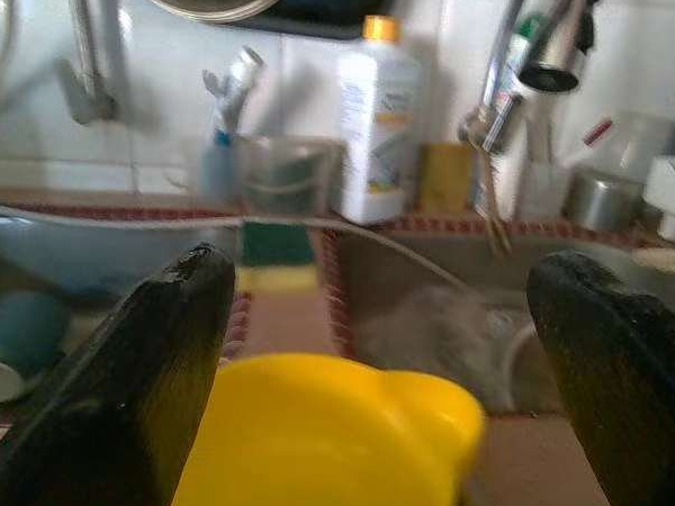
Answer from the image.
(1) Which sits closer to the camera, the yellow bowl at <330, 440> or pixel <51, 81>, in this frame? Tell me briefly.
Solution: It's the yellow bowl at <330, 440>.
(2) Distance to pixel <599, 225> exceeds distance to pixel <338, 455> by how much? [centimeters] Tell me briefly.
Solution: Close to 39.1 centimetres.
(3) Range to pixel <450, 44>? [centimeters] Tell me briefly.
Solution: Estimated at 55.2 centimetres.
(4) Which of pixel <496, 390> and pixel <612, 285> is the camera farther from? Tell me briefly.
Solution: That would be pixel <496, 390>.
